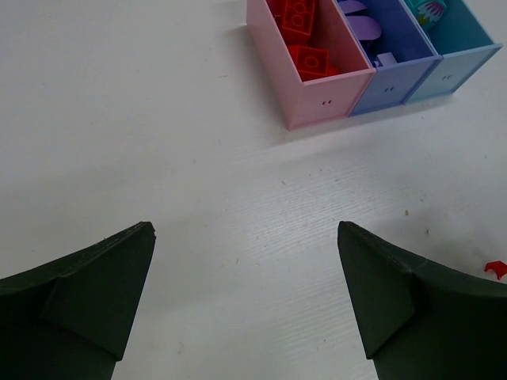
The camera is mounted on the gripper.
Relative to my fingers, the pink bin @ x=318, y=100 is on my right.
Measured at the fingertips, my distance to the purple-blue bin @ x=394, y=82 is 26.1 cm.
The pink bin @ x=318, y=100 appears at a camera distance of 30.6 cm.
